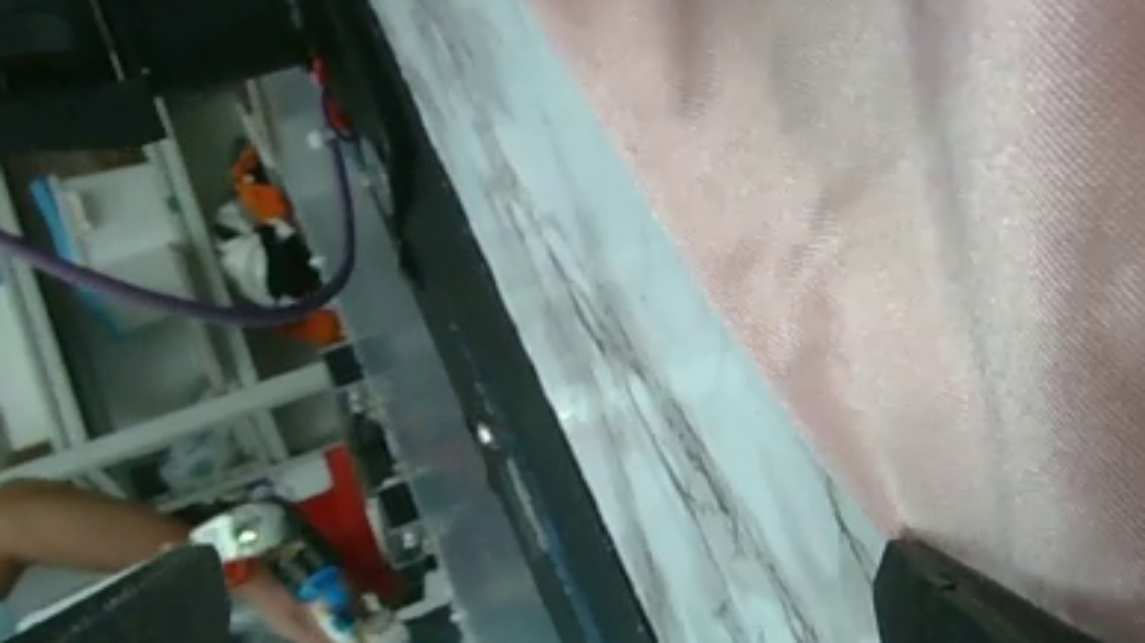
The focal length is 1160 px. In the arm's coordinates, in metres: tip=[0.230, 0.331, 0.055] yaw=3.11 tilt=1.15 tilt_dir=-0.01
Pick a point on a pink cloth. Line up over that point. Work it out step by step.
Pink cloth: at (1052, 57)
Going straight down, the gripper lands at: (815, 464)
Gap right in the image ≈ 0.015 m
Gap up in the image ≈ 0.073 m
Image right, in the arm's axes = (cos(yaw), sin(yaw)) = (cos(3.11), sin(3.11)) = (-1.000, 0.032)
Image up, in the arm's axes = (-sin(yaw), cos(yaw)) = (-0.032, -1.000)
Move = gap right · image right + gap up · image up = 0.015 · (-1.000, 0.032) + 0.073 · (-0.032, -1.000) = (-0.017, -0.073) m
Target = tip + move = (0.230, 0.331) + (-0.017, -0.073) = (0.213, 0.258) m
Distance to move = √((-0.017)² + (-0.073)²) = 0.075 m
Lined up before the move (within 0.02 m)? 0.075 ≥ 0.02, so no
